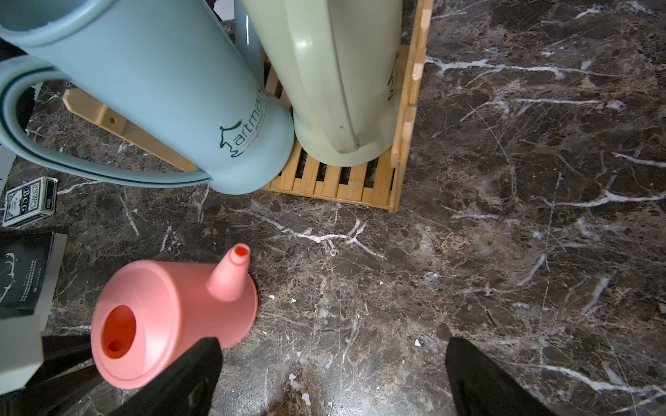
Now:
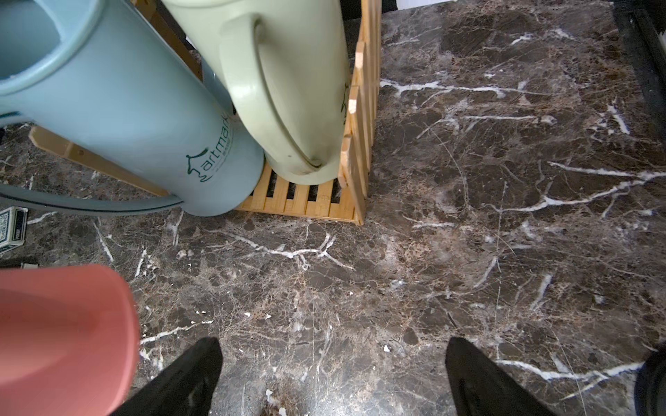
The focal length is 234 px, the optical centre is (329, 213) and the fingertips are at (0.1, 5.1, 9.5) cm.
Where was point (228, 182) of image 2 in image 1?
[258, 159]
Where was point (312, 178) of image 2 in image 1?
[347, 158]
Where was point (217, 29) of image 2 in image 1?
out of view
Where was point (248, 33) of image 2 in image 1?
out of view
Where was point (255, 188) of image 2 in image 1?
[284, 168]
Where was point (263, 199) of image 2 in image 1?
[291, 180]
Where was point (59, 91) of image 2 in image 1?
[92, 46]
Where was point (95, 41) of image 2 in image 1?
out of view
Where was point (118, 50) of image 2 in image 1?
[155, 4]
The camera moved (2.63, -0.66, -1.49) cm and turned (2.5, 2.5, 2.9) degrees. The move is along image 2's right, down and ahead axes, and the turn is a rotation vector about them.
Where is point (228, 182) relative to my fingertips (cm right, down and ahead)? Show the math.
Match in image 1: (258, 159)
Lens distortion: small
Without the rotation = (258, 159) rotated by (-2.5, -2.5, -2.9) degrees = (245, 173)
Disparity in x = 245 - 228 = 17 px
Pixels from centre = 245 - 329 = -84 px
Depth = (focal length * move right - pixels from centre * move ahead) / disparity = (234 * 2.63 - (-84) * (-1.49)) / 17 = (615.42 - 125.16) / 17 = 490.26 / 17 = 28.8 cm
Right of the camera ≈ -12.5 cm
Down from the camera ≈ -3.6 cm
Offset = (right, down, depth) - fingertips = (-12.5, -3.6, 28.8) - (0.1, 5.1, 9.5) = (-12.6, -8.7, 19.3) cm
Between the fingers? no
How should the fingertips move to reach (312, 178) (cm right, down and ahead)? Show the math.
Match in image 1: (347, 158)
Lens distortion: small
Without the rotation = (347, 158) rotated by (-2.5, -2.5, -2.9) degrees = (334, 168)
Disparity in x = 334 - 312 = 22 px
Pixels from centre = 334 - 329 = 5 px
Depth = (focal length * move right - pixels from centre * move ahead) / disparity = (234 * 2.63 - 5 * (-1.49)) / 22 = (615.42 - (-7.45)) / 22 = 622.87 / 22 = 28.3 cm
Right of the camera ≈ -2.1 cm
Down from the camera ≈ -4.0 cm
Offset = (right, down, depth) - fingertips = (-2.1, -4.0, 28.3) - (0.1, 5.1, 9.5) = (-2.2, -9.1, 18.8) cm
Between the fingers? no
